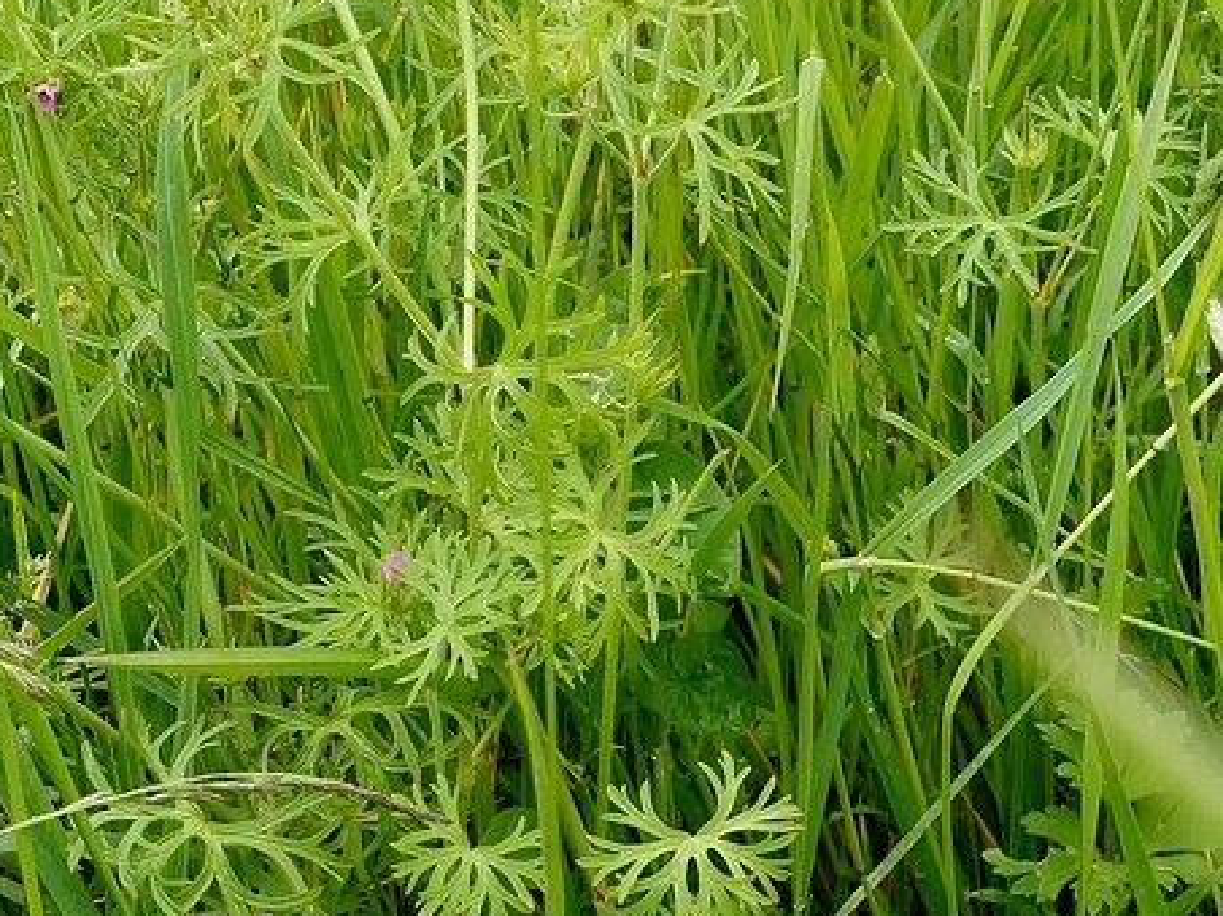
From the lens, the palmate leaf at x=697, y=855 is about 76.4 cm away.
